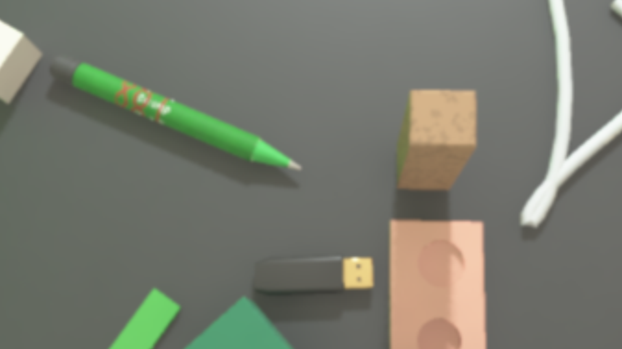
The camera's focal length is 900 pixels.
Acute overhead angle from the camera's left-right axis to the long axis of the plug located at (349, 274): 2 degrees
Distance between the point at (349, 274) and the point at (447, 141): 3.7 inches
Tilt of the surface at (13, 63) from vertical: 1 degree
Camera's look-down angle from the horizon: 79 degrees
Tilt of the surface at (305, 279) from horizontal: 1 degree
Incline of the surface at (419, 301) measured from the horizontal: 0 degrees
